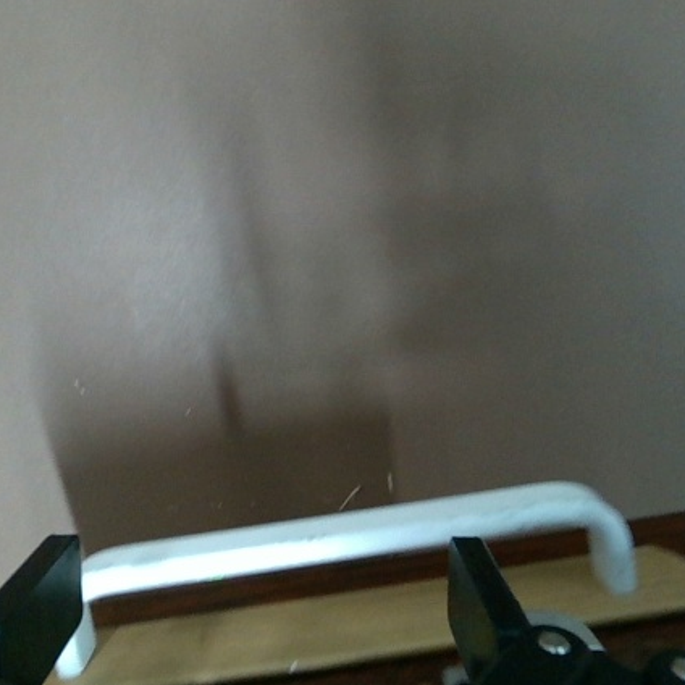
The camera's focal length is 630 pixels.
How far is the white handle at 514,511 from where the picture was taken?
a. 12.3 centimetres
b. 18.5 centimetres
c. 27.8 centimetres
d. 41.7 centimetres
b.
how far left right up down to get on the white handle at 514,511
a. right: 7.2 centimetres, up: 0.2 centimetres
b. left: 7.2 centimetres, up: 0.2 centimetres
a.
